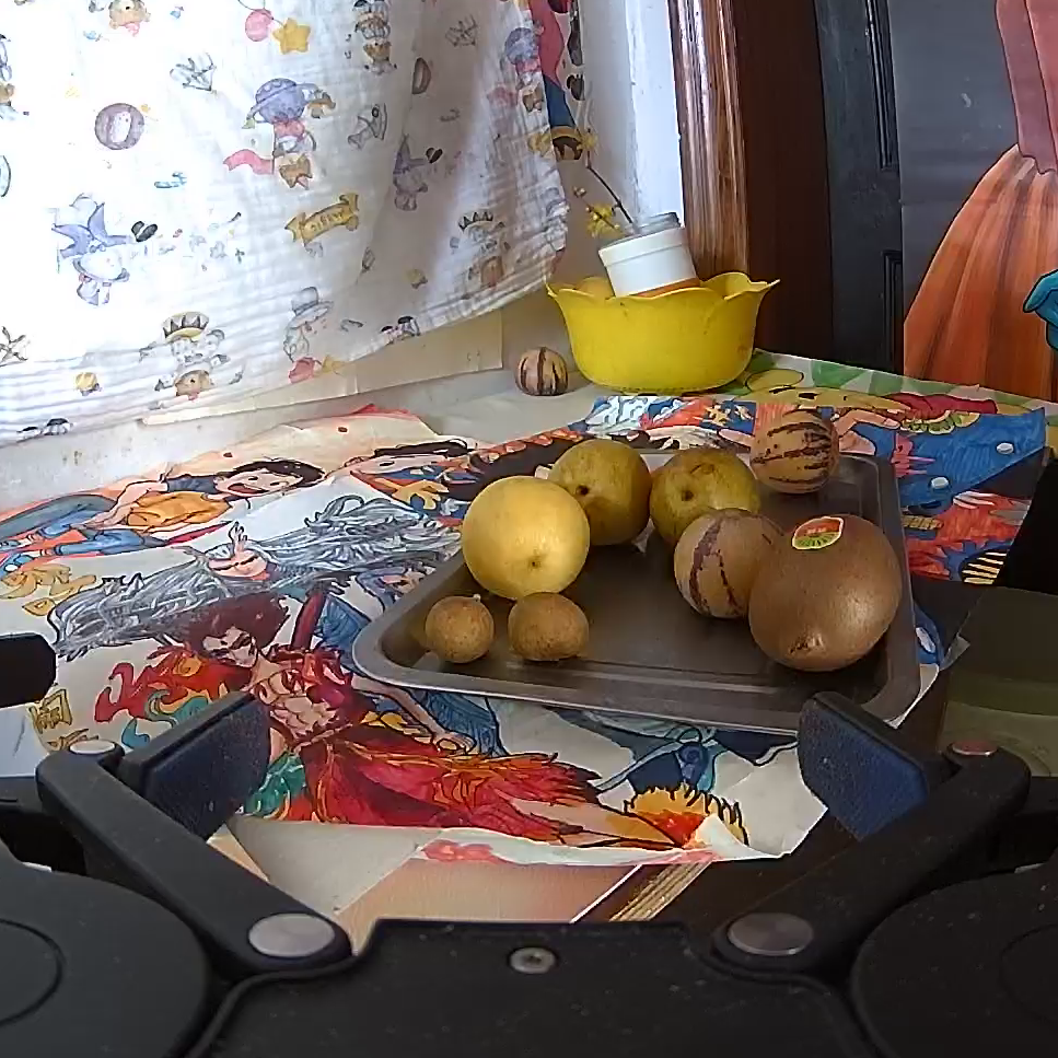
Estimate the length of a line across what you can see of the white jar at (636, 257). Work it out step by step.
True size: about 7.9 cm
Opposite edges: (603, 267), (686, 244)
Apparent size = sqrt((686 - 603)^2 + (267 - 244)^2) = 86 px
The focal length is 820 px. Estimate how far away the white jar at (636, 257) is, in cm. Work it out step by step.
Depth = focal length * true size / apparent size = 820 * 7.9 / 86 = 75.3 cm
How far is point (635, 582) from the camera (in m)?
0.368
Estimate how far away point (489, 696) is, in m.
0.280
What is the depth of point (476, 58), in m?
0.681
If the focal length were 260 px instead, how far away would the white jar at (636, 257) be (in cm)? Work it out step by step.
Depth = focal length * true size / apparent size = 260 * 7.9 / 86 = 23.9 cm
